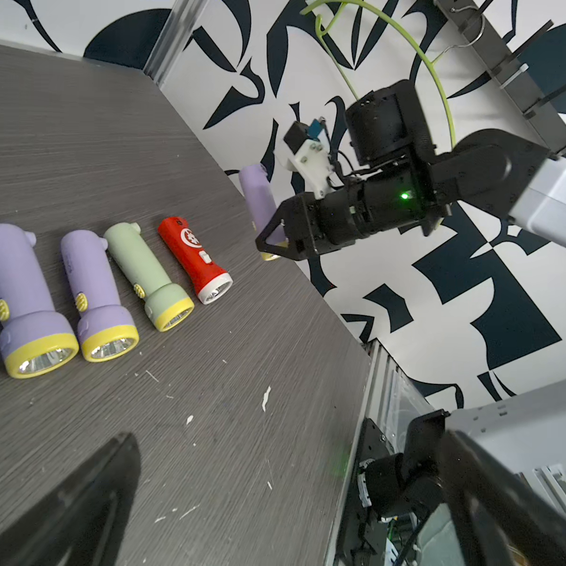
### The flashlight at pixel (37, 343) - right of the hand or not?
no

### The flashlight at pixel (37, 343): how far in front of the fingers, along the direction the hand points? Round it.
about 0.12 m

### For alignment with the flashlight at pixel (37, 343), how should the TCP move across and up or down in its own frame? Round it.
0.18 m left, 0.06 m down

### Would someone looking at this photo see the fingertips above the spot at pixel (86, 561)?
yes

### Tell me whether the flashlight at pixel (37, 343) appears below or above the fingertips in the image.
above

